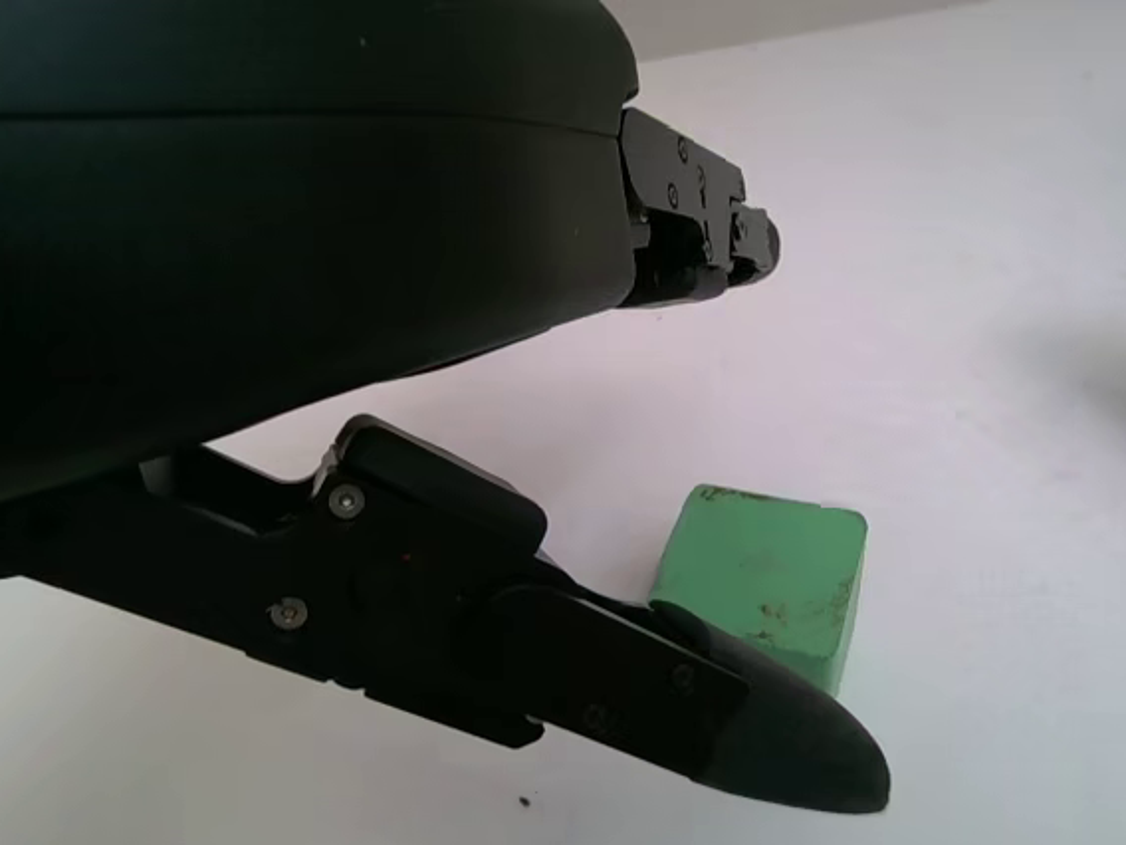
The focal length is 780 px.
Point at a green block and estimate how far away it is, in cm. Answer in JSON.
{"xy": [762, 584], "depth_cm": 19.1}
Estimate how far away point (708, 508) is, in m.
0.212
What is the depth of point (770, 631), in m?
0.181
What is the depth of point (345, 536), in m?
0.082
